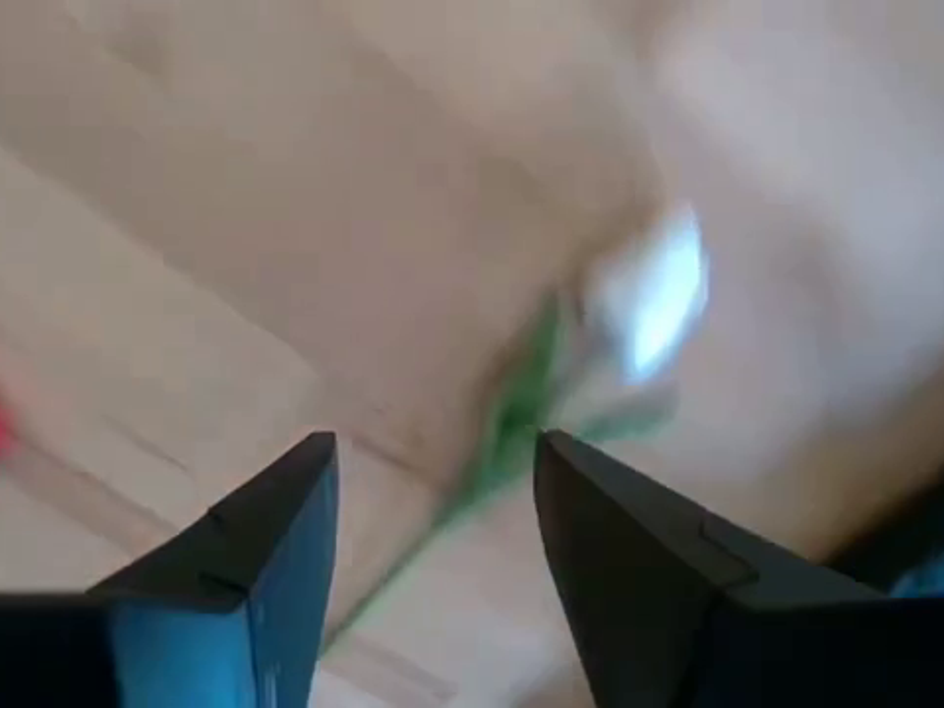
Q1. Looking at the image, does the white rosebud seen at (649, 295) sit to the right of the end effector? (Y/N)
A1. Y

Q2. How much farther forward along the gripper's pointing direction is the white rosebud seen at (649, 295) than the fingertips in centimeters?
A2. 11.3 centimetres

